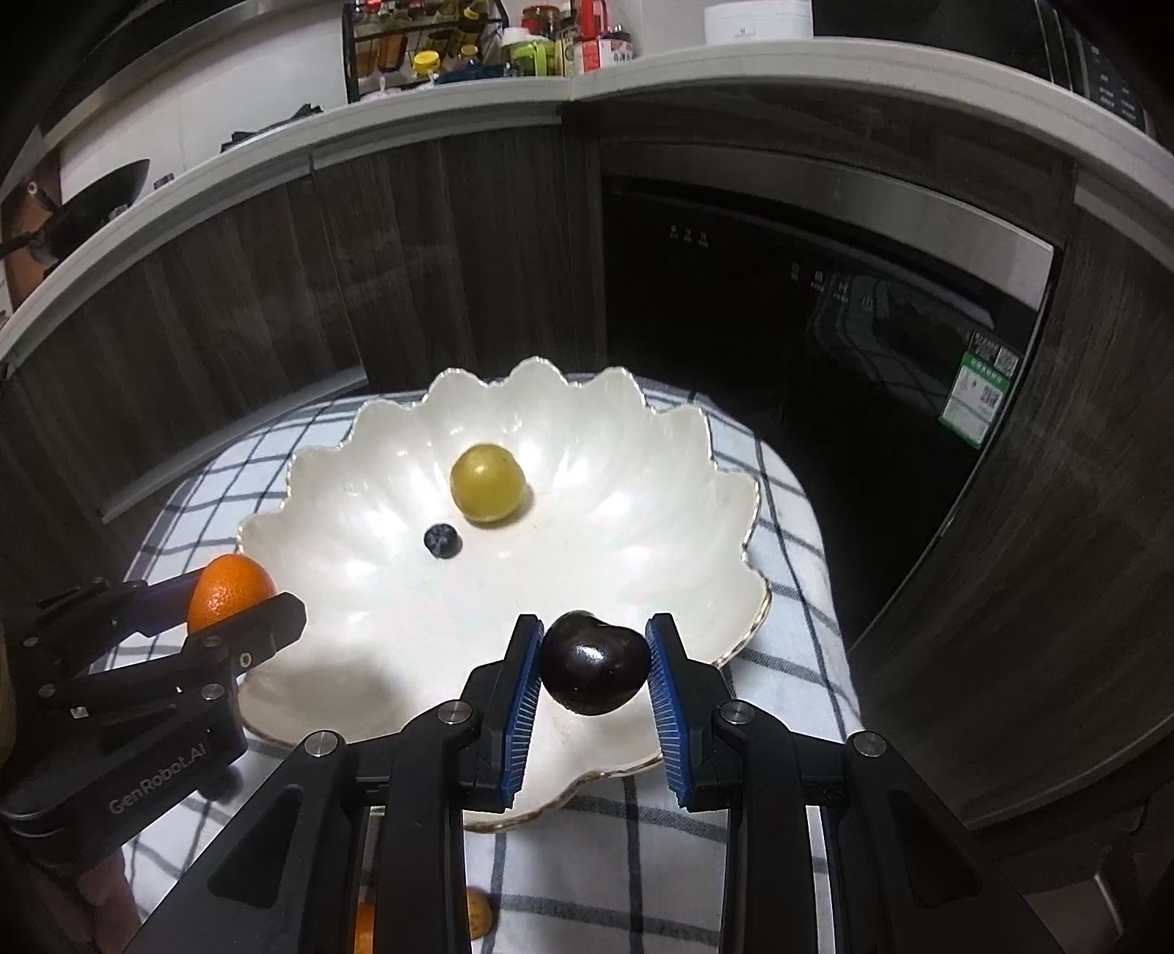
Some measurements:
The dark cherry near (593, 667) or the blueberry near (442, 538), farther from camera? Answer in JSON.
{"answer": "blueberry"}
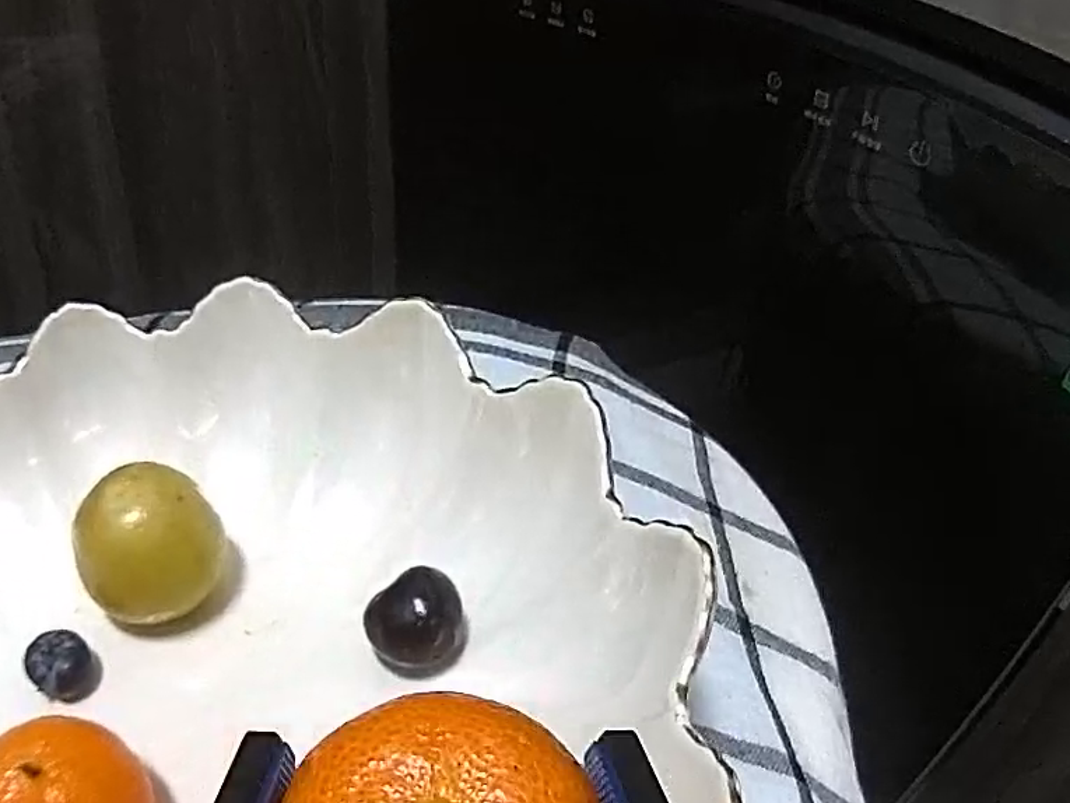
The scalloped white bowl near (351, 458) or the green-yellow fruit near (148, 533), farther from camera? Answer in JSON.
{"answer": "scalloped white bowl"}
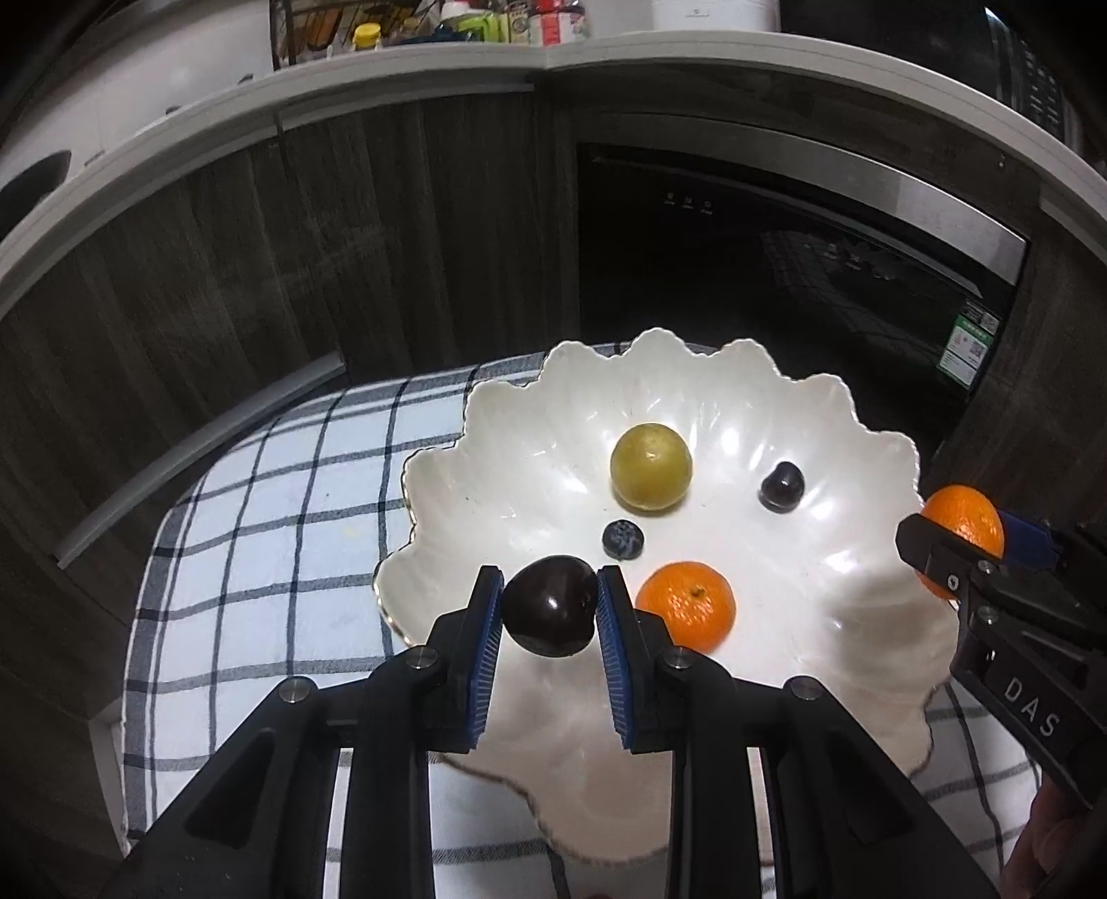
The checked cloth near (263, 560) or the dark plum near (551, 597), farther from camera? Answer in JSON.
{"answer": "checked cloth"}
